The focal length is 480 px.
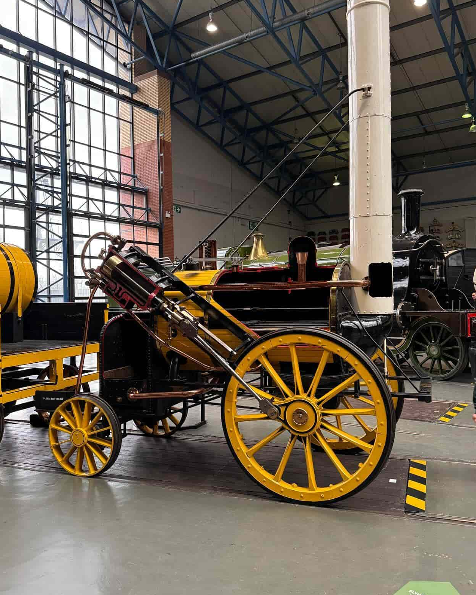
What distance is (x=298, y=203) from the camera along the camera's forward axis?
31.8m

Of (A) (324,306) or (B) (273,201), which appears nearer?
(A) (324,306)

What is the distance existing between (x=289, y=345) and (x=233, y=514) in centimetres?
118

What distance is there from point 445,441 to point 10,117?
1671 cm

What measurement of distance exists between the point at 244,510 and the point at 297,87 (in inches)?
804

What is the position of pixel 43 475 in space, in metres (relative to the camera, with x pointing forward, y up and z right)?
(4.01, -1.47, -1.61)

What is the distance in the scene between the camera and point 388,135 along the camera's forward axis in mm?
4089

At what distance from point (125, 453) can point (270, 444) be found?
1381mm

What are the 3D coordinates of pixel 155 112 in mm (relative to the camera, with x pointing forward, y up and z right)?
(20067, 7688, -3424)

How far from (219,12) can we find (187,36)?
1395 millimetres

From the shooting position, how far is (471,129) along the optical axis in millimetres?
17503

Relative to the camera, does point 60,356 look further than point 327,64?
No

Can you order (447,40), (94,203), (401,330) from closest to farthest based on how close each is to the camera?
(401,330) < (447,40) < (94,203)

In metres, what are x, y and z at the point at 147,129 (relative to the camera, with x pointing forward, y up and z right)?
(20.23, 7.06, -3.82)

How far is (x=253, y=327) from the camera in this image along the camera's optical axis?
157 inches

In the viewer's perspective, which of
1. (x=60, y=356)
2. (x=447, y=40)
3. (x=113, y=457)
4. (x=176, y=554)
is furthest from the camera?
(x=447, y=40)

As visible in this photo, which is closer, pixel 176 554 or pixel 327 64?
pixel 176 554

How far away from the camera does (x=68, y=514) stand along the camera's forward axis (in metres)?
3.27

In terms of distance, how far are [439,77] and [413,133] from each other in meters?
4.70

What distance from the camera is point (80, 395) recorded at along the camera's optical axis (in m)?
3.90

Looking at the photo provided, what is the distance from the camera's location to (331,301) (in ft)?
12.1

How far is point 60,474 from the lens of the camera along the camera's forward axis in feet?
13.2

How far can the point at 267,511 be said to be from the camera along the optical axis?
10.7 ft
